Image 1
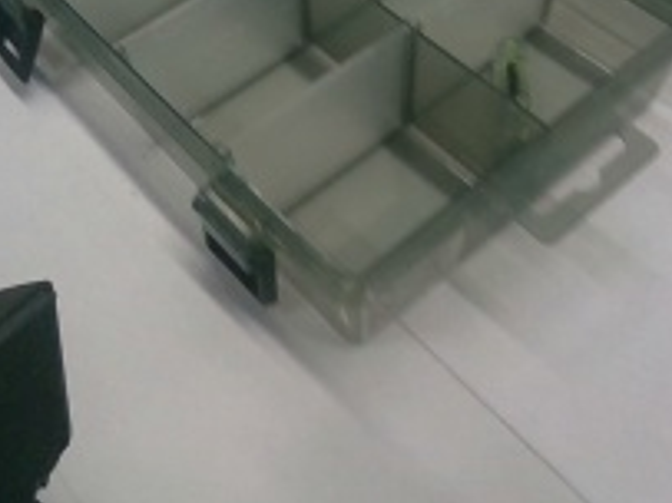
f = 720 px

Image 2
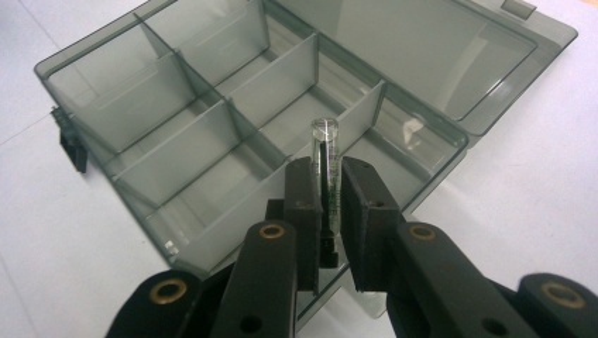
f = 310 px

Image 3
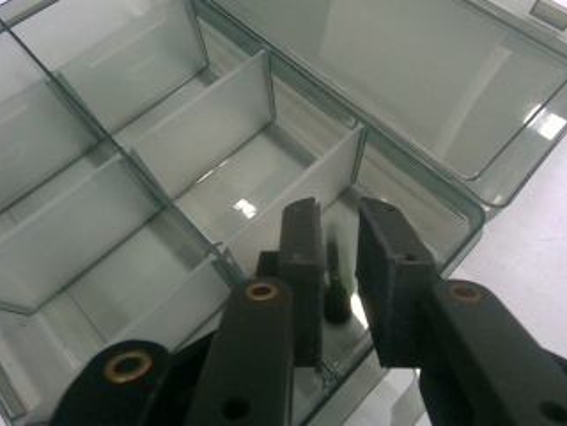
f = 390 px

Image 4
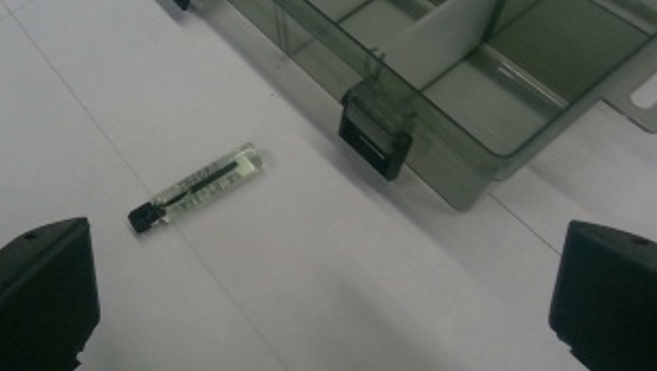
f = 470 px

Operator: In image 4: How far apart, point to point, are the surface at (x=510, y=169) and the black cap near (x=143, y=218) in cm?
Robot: 11.7 cm
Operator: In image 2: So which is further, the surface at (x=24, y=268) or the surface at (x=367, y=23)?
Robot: the surface at (x=367, y=23)
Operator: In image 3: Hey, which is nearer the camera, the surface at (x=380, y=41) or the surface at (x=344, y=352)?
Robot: the surface at (x=344, y=352)
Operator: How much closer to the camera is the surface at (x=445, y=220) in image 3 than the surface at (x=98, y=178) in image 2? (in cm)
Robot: 3.0 cm
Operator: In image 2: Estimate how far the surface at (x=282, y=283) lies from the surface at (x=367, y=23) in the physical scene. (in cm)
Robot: 22.0 cm
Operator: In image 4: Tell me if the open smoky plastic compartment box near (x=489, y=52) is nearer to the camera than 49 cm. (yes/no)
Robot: yes
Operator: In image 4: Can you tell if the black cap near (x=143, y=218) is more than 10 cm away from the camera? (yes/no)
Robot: yes
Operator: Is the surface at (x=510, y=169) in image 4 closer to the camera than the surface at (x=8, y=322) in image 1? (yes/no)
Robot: no
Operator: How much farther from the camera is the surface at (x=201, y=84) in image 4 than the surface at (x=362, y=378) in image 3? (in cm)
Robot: 5.8 cm
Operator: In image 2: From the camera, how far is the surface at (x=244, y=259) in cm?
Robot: 6.1 cm
